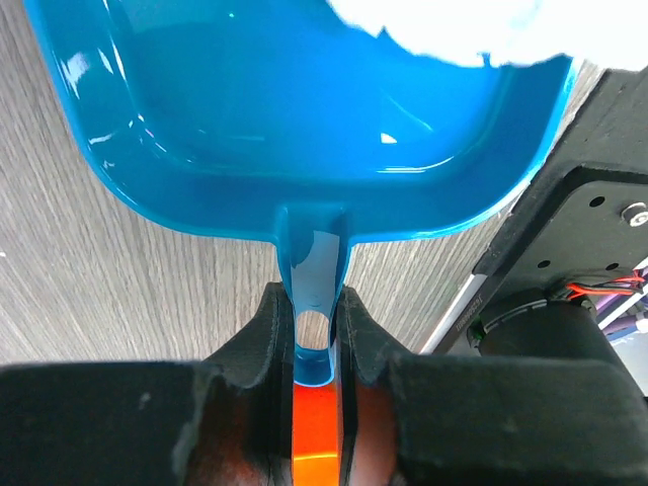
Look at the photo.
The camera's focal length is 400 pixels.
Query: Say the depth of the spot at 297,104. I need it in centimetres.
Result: 11.5 centimetres
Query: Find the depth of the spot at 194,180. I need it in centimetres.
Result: 12.2 centimetres
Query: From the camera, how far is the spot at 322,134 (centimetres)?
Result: 12.0 centimetres
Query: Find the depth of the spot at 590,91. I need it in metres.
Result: 0.137 metres
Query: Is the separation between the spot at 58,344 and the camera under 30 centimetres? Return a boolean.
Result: True
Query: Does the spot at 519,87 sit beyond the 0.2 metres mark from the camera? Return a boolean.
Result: False
